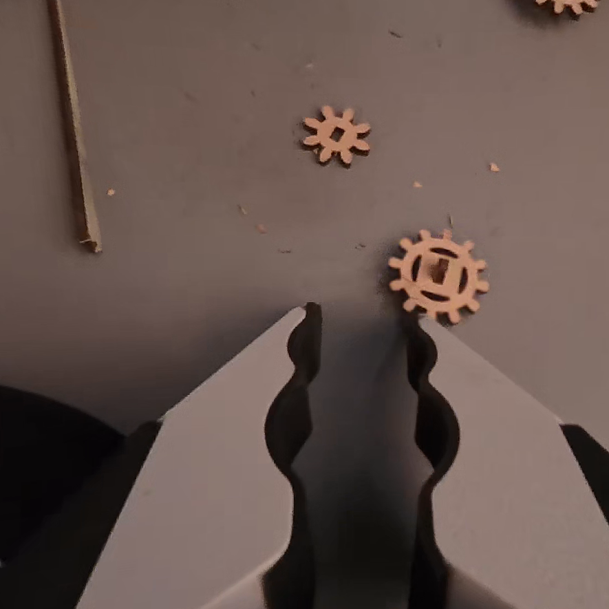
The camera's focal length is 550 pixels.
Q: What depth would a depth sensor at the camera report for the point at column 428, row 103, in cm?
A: 18.7 cm
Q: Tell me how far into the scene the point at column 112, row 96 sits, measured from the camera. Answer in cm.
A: 18.6 cm
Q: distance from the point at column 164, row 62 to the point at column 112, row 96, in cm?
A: 2.0 cm
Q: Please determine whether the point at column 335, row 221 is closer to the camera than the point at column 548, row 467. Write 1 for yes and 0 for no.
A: 0
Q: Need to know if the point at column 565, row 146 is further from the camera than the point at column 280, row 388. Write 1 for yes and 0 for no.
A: 1
